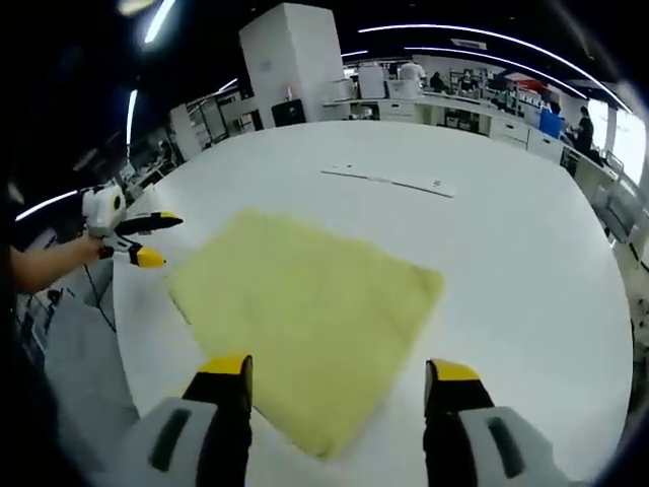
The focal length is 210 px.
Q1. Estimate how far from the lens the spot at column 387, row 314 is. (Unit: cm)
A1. 19.8 centimetres.

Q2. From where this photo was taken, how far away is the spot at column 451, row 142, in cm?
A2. 52.0 centimetres.

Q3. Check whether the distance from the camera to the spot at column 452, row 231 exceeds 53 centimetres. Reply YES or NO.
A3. NO.

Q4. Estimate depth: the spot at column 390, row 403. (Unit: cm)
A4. 14.3 centimetres.

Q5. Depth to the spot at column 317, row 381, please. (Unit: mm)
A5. 165 millimetres.

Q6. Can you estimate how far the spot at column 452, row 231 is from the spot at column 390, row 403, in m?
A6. 0.231 metres.

